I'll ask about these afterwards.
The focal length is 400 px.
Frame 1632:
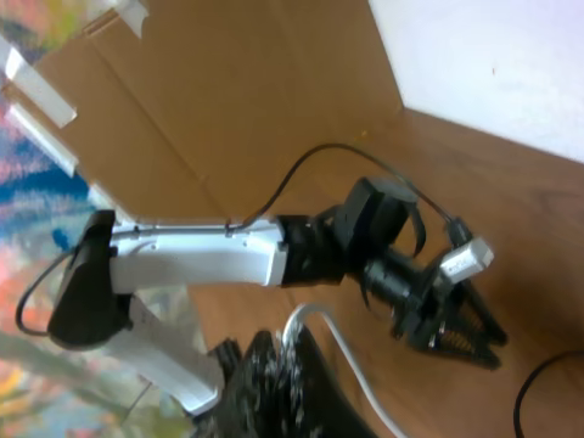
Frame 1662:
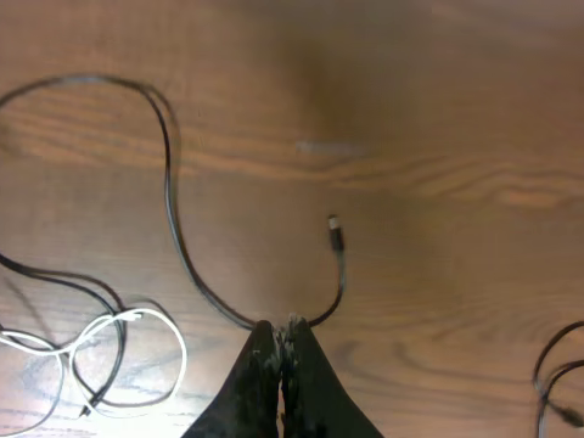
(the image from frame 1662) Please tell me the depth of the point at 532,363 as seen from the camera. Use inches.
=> 20.8
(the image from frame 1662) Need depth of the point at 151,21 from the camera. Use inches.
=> 16.7
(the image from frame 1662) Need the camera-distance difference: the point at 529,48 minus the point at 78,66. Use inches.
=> 5.6
